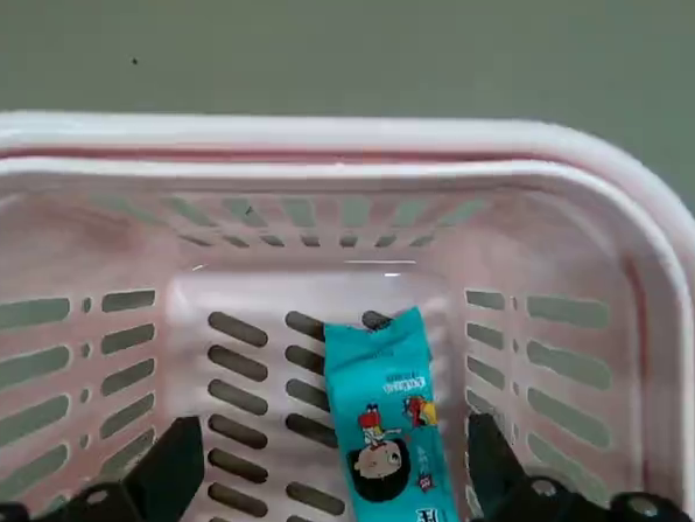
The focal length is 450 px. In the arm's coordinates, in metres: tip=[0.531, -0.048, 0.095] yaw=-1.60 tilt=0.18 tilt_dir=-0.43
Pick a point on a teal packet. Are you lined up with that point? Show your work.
Teal packet: pixel (379, 385)
Where the gripper would land: (338, 379)
Offset right in the image: about 0.020 m
Offset up in the image: about -0.002 m
Image right, in the arm's axes = (cos(yaw), sin(yaw)) = (cos(-1.60), sin(-1.60)) = (-0.029, -1.000)
Image up, in the arm's axes = (-sin(yaw), cos(yaw)) = (1.000, -0.029)
Move = offset right * image right + offset up * image up = 0.020 * (-0.029, -1.000) + (-0.002) * (1.000, -0.029) = (-0.003, -0.020) m
New position = tip + move = (0.531, -0.048) + (-0.003, -0.020) = (0.528, -0.068) m
Length of the move = sqrt((-0.003)^2 + (-0.020)^2) = 0.02022 m
Lined up (within 0.02 m)? 0.02022 >= 0.02, so no
